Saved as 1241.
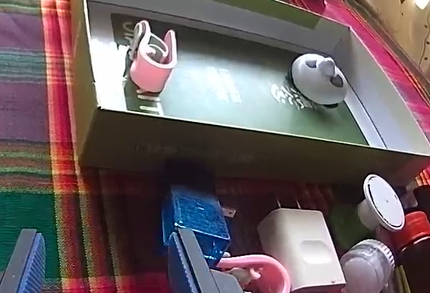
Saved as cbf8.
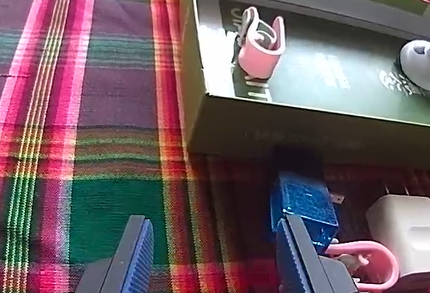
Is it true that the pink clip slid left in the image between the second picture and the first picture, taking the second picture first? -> yes
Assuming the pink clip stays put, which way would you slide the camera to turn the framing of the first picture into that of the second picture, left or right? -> left
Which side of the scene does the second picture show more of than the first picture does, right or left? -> left
